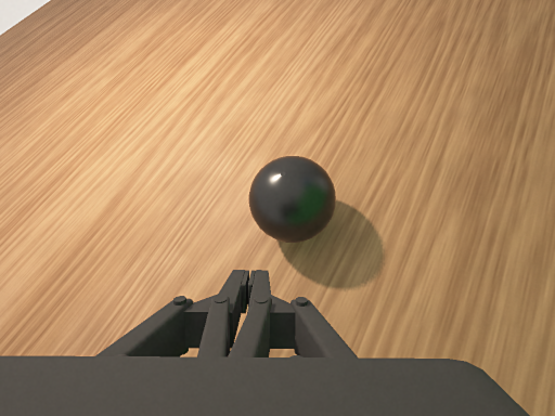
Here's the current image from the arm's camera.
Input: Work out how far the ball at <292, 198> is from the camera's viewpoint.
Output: 6.3 inches
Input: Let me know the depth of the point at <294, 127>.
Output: 10.7 inches
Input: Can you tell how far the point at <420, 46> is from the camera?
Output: 11.3 inches
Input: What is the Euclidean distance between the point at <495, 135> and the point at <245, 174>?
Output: 8.5 inches
